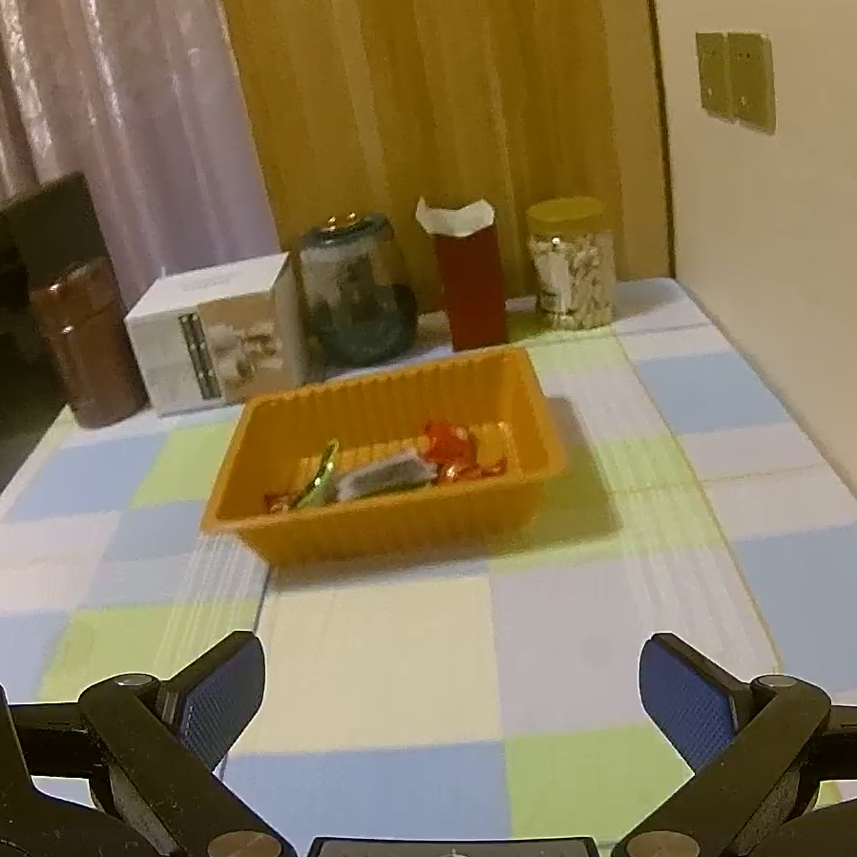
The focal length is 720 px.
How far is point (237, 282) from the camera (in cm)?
78.0
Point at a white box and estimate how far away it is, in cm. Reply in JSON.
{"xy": [218, 335], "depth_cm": 76.5}
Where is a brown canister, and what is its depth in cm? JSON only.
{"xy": [80, 313], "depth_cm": 75.4}
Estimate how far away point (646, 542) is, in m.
0.513
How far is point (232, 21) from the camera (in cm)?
70.2
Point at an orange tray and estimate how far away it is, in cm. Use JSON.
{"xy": [489, 391], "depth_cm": 66.7}
